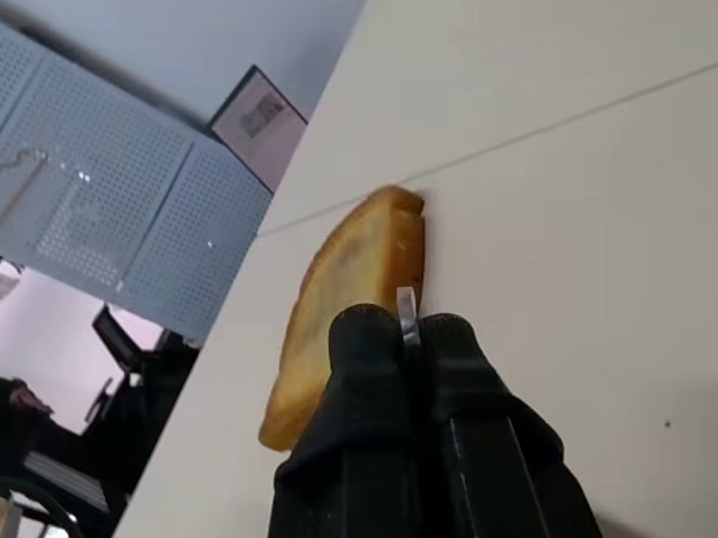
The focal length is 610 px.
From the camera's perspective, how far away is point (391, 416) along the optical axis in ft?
0.222

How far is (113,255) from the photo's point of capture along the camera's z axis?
1451mm

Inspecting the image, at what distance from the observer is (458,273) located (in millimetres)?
273

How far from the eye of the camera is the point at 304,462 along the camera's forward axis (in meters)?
0.065

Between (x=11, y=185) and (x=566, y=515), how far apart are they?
5.117ft

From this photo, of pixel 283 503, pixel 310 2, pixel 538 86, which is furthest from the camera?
pixel 310 2

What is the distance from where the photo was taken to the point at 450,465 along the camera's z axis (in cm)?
6.3

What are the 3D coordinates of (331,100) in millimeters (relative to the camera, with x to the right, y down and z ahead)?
(-32, -188, 687)

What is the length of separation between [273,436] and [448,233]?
14.1 centimetres

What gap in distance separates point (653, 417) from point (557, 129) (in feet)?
0.474

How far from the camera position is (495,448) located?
6.4 centimetres

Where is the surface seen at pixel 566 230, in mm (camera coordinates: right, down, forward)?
(75, -14, 222)

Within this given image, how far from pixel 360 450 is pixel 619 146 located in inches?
7.56

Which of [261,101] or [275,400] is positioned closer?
[275,400]

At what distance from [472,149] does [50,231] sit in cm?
133.4

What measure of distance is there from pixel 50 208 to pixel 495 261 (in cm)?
139.6

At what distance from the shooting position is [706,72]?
20.1 cm

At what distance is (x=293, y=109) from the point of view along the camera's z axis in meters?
0.952

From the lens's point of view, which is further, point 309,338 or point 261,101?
point 261,101

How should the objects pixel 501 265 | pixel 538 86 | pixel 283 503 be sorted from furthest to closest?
1. pixel 538 86
2. pixel 501 265
3. pixel 283 503

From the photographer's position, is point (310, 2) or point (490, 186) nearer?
point (490, 186)

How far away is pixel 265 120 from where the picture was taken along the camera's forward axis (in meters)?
1.043

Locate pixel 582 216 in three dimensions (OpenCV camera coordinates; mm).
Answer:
(79, -18, 219)
